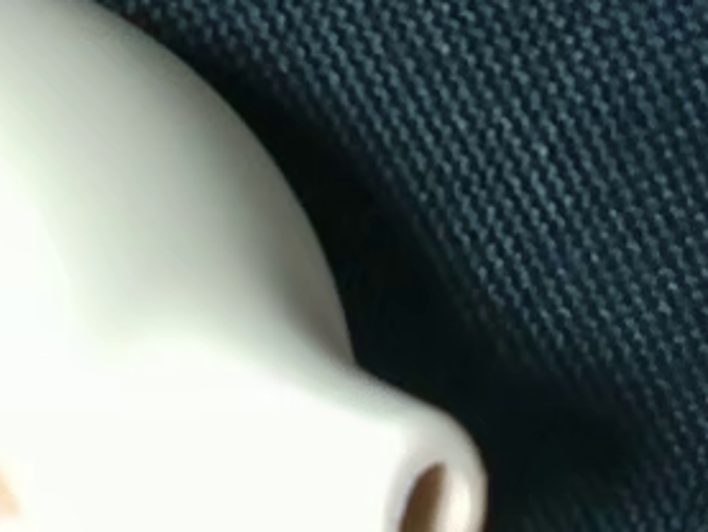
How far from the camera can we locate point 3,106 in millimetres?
113

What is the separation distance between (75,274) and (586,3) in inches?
2.62

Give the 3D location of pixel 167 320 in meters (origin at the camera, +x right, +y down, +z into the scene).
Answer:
(-0.013, 0.004, 0.111)

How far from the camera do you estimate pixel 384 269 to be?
163mm

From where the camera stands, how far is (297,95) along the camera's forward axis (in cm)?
15.8

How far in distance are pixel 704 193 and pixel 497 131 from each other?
2.1cm

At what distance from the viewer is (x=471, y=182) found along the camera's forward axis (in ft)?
0.524

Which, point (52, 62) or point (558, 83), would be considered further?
point (558, 83)

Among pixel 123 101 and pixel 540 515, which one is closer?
pixel 123 101

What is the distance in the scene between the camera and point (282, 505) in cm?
10.9

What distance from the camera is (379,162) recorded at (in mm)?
160

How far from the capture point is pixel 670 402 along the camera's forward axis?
16.5 centimetres

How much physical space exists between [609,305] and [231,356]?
61 mm

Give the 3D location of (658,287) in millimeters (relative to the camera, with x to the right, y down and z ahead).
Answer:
(31, 2, 161)

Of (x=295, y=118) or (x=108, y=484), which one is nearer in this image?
(x=108, y=484)

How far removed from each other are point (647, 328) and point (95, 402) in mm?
72

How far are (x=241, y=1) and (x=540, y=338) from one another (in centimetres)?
4.7

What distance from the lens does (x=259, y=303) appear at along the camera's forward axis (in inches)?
4.56

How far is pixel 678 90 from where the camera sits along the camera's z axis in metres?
0.155

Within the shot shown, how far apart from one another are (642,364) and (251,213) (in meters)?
0.058

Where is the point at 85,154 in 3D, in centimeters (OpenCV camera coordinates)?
(-2.0, -0.8, 11.4)
